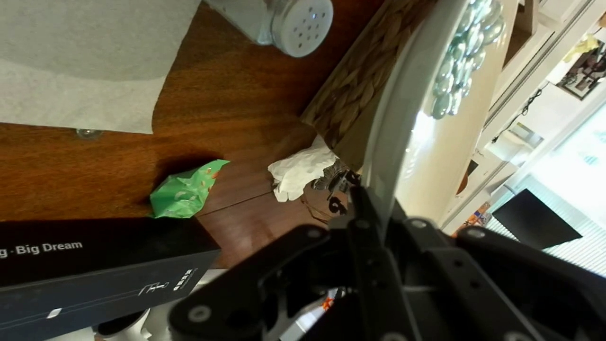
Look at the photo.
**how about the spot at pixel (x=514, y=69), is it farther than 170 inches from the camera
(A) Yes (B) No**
B

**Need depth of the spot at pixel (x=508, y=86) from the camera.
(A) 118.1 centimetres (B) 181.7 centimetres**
B

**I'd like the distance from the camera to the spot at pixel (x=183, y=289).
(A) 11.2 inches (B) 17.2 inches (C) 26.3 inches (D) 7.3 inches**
B

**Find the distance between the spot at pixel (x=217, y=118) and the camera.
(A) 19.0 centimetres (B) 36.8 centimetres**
B

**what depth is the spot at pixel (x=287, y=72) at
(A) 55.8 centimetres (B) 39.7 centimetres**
B

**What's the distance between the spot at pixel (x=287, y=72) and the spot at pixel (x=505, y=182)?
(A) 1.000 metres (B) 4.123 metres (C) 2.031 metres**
C

